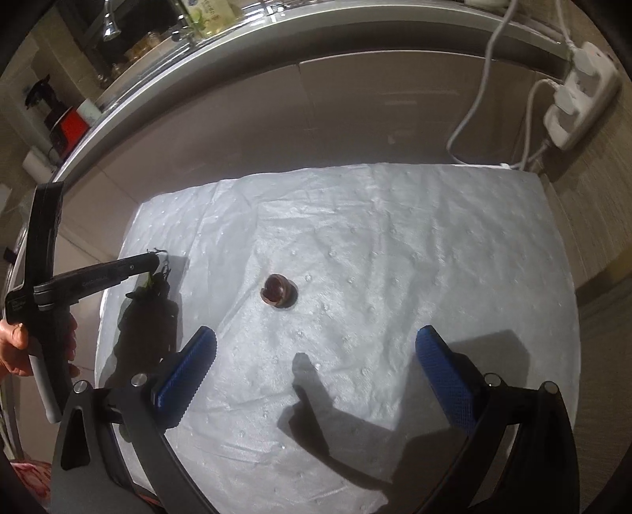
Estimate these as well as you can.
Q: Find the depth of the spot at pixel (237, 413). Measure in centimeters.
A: 15.8 cm.
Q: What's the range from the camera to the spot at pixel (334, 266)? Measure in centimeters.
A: 19.4 cm.
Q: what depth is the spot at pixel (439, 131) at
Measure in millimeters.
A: 260 mm.
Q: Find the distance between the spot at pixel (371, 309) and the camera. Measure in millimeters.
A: 171 mm.
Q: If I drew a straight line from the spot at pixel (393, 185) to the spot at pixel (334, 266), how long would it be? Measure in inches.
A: 3.8 in.
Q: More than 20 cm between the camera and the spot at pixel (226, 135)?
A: Yes.
